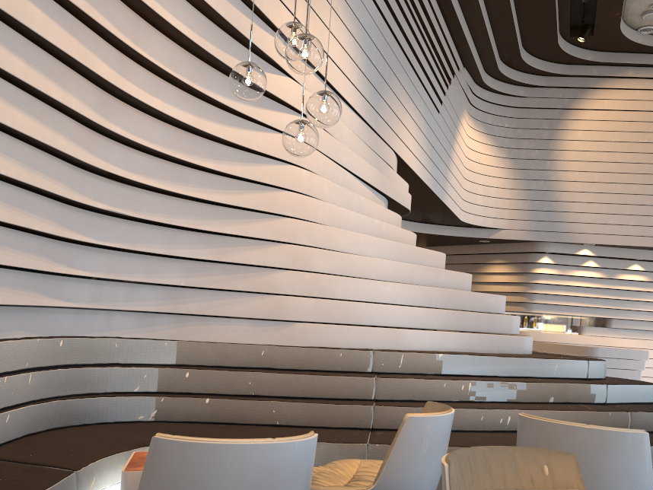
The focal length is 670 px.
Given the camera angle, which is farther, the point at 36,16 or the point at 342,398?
the point at 342,398

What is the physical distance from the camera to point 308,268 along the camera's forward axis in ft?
15.7

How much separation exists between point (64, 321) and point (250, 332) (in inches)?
49.1

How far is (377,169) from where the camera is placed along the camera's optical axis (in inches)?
258

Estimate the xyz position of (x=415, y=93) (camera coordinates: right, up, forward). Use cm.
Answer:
(101, 170, 791)

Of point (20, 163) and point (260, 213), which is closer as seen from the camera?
point (20, 163)

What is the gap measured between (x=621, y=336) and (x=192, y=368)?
10859 millimetres

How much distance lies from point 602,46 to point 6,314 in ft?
36.5

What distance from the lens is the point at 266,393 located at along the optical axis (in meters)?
4.45

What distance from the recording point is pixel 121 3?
3201 millimetres

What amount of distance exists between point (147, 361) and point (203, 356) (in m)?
0.37

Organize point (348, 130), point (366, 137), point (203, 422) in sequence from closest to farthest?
point (203, 422), point (348, 130), point (366, 137)

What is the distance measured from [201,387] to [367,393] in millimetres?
1169

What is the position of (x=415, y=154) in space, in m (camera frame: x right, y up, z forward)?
(1.03, 1.04, 8.01)

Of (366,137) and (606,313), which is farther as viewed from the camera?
(606,313)

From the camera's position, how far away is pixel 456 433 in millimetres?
4635

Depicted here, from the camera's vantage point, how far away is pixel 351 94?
18.8 feet

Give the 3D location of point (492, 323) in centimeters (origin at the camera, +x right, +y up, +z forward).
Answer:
(147, -70, 596)

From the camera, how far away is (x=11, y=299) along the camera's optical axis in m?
3.17

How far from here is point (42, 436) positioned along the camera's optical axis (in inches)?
139

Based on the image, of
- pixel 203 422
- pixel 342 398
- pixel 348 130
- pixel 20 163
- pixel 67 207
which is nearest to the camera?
pixel 20 163

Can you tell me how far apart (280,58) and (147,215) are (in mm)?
1348

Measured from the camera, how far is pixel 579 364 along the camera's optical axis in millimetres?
5798
